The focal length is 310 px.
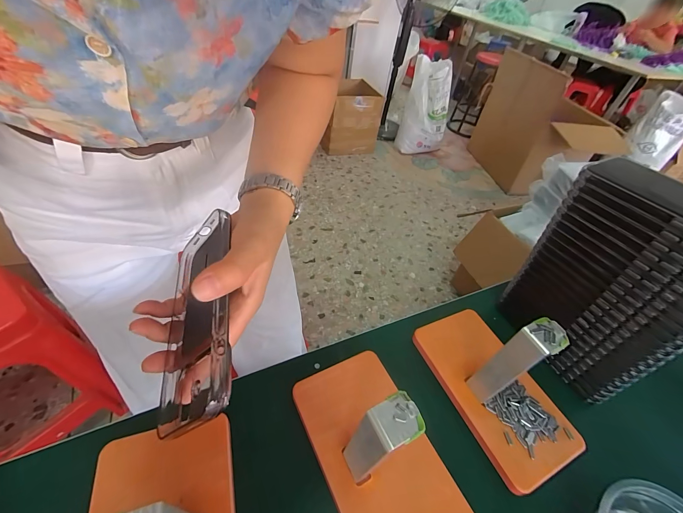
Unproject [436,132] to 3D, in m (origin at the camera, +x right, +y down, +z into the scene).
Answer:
(0.713, -0.930, 2.285)

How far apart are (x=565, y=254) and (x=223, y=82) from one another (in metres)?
0.373

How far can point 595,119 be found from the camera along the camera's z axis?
2.105 m

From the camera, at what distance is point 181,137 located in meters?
0.268

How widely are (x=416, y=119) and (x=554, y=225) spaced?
2.183 metres

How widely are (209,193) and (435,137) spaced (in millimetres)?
2247

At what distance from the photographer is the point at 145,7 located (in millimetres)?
166

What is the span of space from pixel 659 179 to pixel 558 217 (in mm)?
82

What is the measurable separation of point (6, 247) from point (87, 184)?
1090 mm

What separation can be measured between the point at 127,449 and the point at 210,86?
300mm

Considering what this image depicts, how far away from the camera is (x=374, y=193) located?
1.971 metres

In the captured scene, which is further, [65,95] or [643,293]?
[643,293]

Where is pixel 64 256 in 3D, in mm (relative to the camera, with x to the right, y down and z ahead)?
(-367, 0, 405)

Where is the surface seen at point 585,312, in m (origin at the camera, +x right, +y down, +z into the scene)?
(0.259, 0.059, 0.323)

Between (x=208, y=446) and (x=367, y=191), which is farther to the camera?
(x=367, y=191)

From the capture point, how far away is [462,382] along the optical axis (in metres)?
0.333

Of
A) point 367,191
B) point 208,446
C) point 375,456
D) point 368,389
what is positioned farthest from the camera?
point 367,191

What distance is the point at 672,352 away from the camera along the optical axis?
38.4 centimetres

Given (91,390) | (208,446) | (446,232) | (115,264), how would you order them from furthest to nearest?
(446,232) > (91,390) > (115,264) > (208,446)

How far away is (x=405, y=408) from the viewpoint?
196mm

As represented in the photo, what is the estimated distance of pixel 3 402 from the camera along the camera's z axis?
675 mm

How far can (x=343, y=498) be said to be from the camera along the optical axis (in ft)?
0.831

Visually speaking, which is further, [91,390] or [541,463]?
[91,390]
